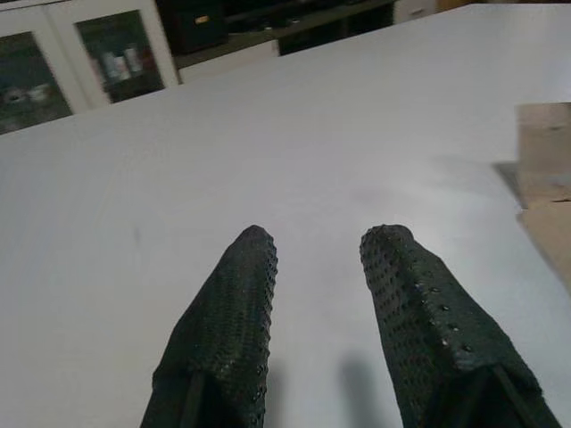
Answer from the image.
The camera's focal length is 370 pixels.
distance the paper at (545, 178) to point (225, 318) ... 255 millimeters
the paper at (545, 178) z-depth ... 240 millimeters
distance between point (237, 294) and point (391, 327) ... 34 millimeters
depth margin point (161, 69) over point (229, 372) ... 1086 millimeters
